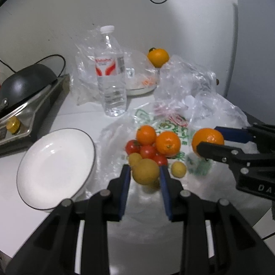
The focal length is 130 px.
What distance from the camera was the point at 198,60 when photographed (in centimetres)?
58.5

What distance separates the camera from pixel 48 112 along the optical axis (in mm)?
379

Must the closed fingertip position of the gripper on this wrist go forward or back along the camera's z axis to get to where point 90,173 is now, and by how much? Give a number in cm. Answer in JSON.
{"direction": "forward", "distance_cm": 3.9}

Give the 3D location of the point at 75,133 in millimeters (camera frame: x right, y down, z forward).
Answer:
(-128, -7, 244)

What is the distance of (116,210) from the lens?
6.8 cm

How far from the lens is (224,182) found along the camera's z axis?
6.79 inches

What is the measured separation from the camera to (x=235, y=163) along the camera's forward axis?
8.9 centimetres

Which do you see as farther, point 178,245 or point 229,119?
point 229,119

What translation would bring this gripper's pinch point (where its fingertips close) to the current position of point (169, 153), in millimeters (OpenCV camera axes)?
(44, -7, 74)

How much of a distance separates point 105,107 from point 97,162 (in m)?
0.19

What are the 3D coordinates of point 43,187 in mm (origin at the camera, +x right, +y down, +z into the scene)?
(-167, 88, 174)

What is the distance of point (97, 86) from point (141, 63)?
157 millimetres

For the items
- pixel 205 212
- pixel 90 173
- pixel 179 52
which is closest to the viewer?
pixel 205 212

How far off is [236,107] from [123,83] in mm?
279

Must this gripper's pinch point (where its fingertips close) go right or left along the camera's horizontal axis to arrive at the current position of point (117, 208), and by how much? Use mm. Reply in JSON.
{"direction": "left", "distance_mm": 19}

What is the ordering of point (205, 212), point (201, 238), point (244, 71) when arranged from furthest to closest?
1. point (244, 71)
2. point (205, 212)
3. point (201, 238)

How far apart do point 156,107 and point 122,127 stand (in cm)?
9.2

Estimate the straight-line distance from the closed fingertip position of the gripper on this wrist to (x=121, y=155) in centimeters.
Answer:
10.0

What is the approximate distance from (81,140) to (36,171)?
11.9cm

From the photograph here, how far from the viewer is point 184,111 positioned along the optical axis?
10.23 inches

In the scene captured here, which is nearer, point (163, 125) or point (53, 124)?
point (163, 125)

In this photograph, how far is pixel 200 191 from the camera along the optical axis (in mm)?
169

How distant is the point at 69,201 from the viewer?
0.218ft

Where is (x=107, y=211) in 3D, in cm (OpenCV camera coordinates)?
(-1.8, 4.4, 6.7)

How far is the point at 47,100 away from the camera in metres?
0.32

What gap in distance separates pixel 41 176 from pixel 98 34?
0.44m

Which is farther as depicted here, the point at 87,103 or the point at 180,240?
the point at 87,103
